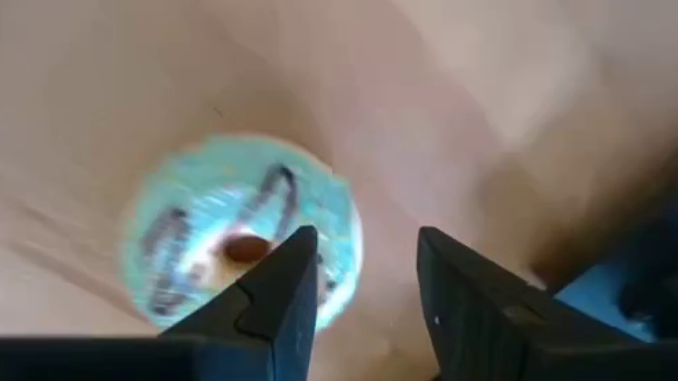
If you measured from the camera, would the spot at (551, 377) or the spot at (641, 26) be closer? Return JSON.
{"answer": "spot at (551, 377)"}
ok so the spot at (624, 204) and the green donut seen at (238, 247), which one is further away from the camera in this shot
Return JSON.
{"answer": "spot at (624, 204)"}
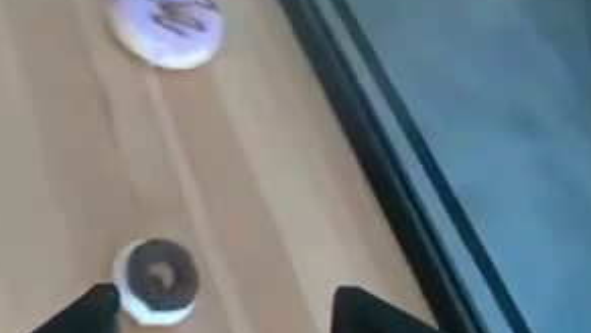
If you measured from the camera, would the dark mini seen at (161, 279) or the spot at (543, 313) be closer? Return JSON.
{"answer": "dark mini seen at (161, 279)"}
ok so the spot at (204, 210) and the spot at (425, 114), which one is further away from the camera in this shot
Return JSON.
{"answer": "spot at (425, 114)"}
